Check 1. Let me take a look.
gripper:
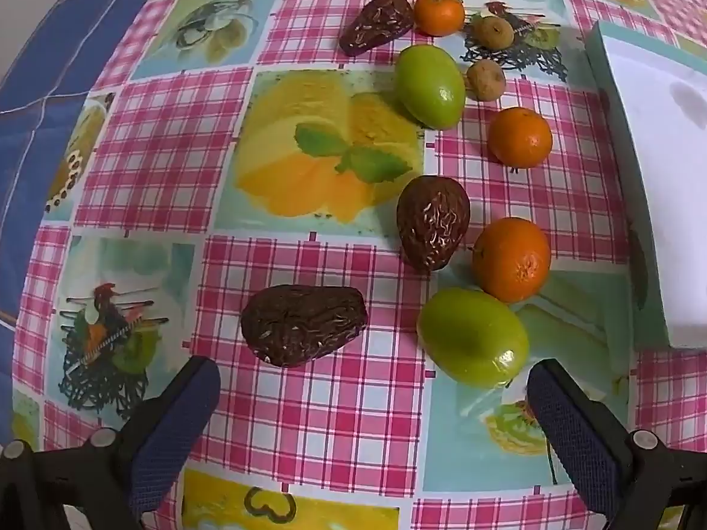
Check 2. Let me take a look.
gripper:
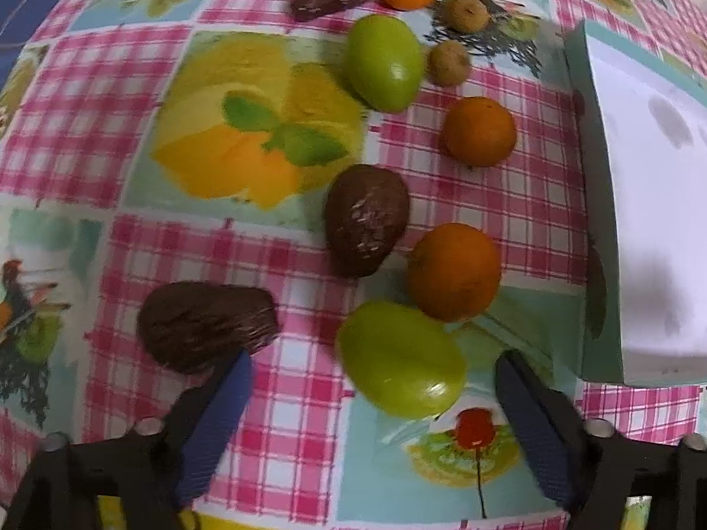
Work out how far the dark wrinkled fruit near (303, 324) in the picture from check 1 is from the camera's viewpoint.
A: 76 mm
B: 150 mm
B: 150 mm
